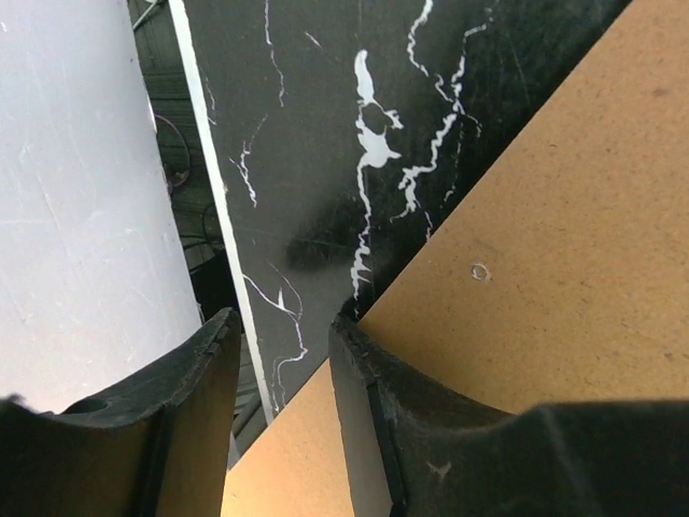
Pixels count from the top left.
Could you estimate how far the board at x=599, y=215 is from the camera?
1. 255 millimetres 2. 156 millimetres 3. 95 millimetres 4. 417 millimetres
3
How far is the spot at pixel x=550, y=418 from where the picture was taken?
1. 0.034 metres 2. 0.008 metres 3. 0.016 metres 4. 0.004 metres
1
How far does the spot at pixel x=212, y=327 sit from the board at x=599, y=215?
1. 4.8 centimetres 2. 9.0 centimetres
2
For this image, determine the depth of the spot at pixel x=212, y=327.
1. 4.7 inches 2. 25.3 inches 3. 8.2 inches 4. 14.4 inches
1
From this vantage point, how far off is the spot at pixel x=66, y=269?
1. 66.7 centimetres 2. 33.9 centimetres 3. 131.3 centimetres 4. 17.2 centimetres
4
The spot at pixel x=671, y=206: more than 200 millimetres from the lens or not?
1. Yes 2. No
2
